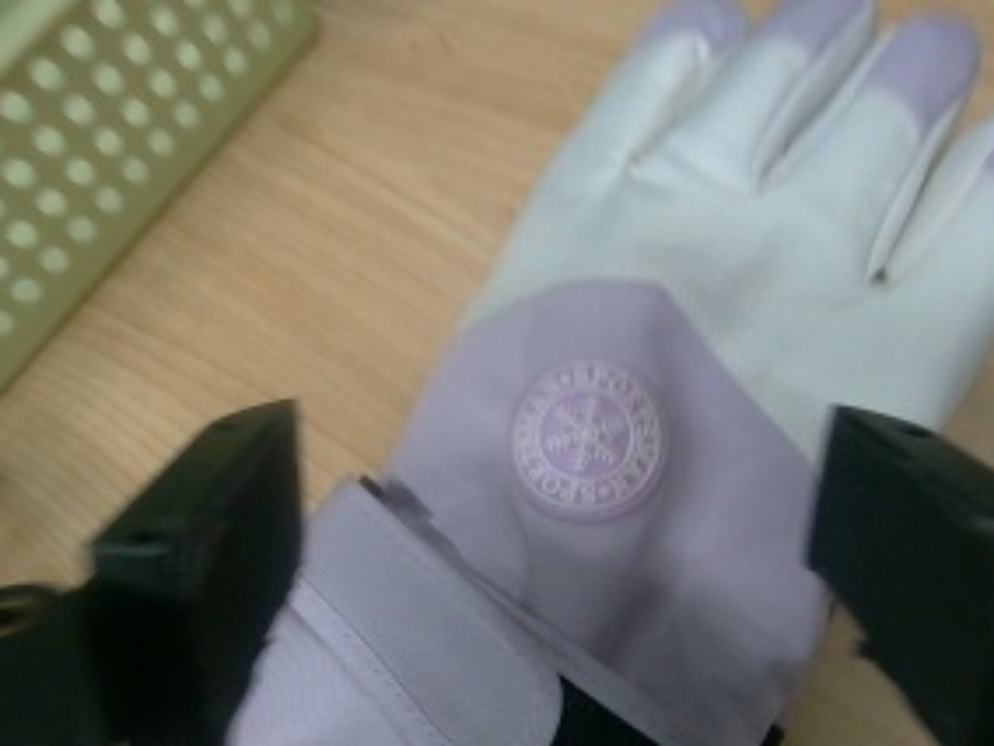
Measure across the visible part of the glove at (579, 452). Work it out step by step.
Real size ≈ 9.1 cm
Endpoints: (445, 359), (825, 622)
Size in the image = √((825 - 445)² + (622 - 359)²) = 462 px
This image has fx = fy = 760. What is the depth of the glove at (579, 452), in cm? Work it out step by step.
Depth = focal length × real size / size in the image = 760 × 9.1 / 462 = 15.0 cm
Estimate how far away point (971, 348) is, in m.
0.135
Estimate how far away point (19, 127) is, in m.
0.245
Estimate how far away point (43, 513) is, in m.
0.259
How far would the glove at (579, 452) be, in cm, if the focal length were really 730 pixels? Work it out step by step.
Depth = focal length × real size / size in the image = 730 × 9.1 / 462 = 14.4 cm
